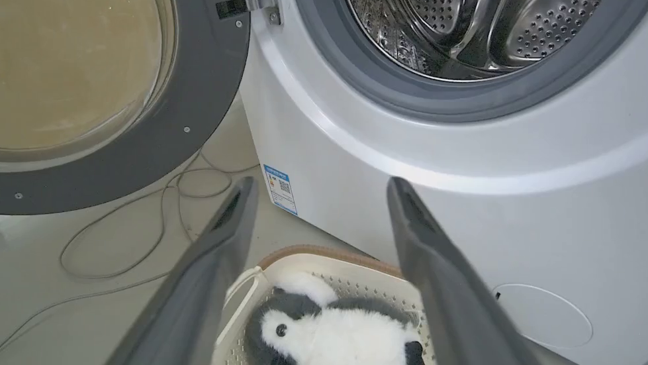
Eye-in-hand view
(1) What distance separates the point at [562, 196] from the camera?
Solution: about 30.6 cm
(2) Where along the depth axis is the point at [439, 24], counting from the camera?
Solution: about 65.7 cm
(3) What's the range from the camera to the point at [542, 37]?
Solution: about 56.2 cm
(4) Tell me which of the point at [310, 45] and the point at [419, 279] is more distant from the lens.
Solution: the point at [310, 45]
